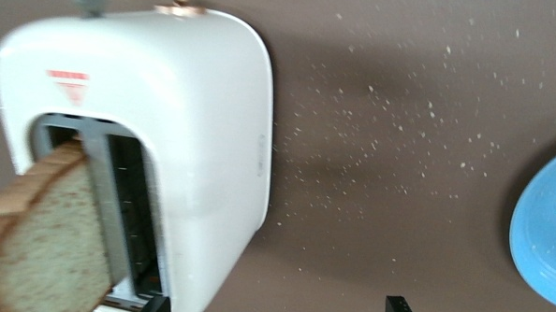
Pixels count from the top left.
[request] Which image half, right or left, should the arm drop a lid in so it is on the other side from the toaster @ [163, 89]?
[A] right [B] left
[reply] [A]
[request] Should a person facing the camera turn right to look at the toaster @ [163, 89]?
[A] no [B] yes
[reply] [B]
